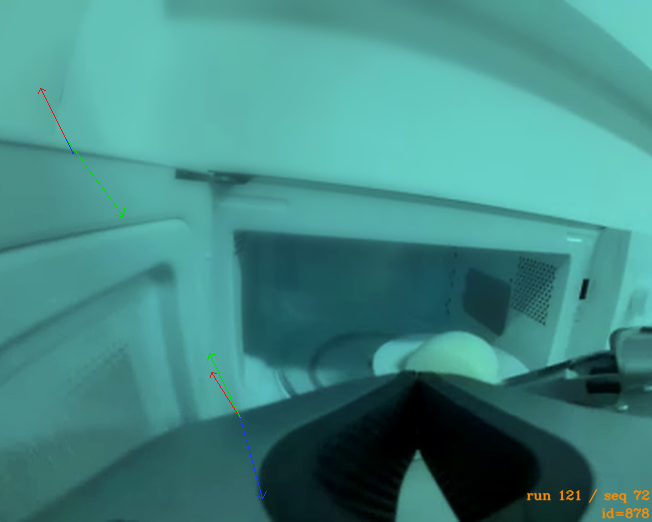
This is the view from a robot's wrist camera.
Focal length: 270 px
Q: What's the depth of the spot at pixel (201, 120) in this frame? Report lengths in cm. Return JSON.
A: {"answer_cm": 46.4}
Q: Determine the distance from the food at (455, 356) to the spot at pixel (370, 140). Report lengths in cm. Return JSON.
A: {"answer_cm": 40.6}
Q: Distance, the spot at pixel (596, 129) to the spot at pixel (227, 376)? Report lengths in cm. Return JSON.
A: {"answer_cm": 95.7}
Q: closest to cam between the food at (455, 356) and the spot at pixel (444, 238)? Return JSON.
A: {"answer": "spot at pixel (444, 238)"}
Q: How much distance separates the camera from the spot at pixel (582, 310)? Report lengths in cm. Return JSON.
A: {"answer_cm": 19.3}
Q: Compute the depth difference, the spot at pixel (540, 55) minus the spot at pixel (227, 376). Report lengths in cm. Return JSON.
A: {"answer_cm": 22.8}
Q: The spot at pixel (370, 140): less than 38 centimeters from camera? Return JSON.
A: {"answer": false}
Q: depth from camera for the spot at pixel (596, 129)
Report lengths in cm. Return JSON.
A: {"answer_cm": 45.9}
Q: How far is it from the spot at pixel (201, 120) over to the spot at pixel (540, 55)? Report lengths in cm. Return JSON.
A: {"answer_cm": 77.5}
